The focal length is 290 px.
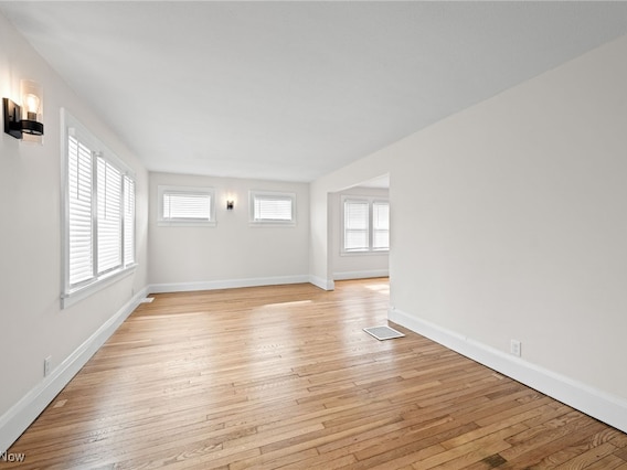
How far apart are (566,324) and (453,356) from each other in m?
1.11

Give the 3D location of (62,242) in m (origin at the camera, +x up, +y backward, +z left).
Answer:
(-0.06, -2.39, 2.05)

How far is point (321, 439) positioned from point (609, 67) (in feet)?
10.1

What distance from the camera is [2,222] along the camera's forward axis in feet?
5.63

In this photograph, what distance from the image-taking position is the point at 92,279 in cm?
301

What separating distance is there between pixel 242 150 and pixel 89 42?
2.50 metres

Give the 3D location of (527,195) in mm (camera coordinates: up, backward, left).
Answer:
(333, -2435, -1816)

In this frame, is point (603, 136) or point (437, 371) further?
point (437, 371)

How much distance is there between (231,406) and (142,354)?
1502 mm

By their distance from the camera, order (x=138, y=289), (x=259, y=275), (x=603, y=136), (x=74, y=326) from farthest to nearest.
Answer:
(x=259, y=275)
(x=138, y=289)
(x=74, y=326)
(x=603, y=136)

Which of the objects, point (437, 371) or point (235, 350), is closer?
point (437, 371)

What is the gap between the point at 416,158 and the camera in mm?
3658

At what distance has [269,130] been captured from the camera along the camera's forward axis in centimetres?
360

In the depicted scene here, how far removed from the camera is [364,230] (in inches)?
316

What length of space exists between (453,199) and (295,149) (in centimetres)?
237

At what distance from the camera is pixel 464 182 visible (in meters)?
3.00

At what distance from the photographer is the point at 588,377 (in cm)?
205

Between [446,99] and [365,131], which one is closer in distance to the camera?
[446,99]

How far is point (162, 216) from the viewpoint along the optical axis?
6090 millimetres

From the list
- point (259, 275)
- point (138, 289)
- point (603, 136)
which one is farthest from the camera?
point (259, 275)

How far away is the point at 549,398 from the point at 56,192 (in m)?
4.20

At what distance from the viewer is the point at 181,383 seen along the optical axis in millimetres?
2495

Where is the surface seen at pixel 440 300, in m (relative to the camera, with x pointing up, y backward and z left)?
(-0.76, -3.32, -1.47)
